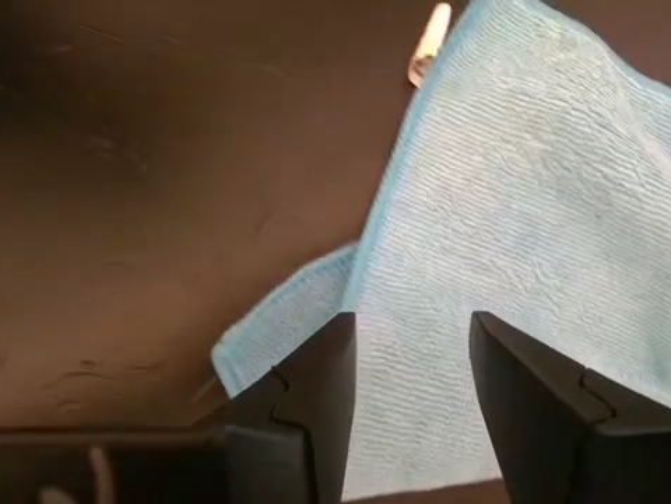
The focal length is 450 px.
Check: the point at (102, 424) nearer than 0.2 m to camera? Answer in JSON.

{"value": true}

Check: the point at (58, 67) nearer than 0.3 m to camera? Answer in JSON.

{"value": true}

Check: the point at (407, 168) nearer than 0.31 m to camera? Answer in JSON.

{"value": true}

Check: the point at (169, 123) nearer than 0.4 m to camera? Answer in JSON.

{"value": true}

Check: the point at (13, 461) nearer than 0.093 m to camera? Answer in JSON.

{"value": true}

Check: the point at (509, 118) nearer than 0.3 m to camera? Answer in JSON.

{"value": true}

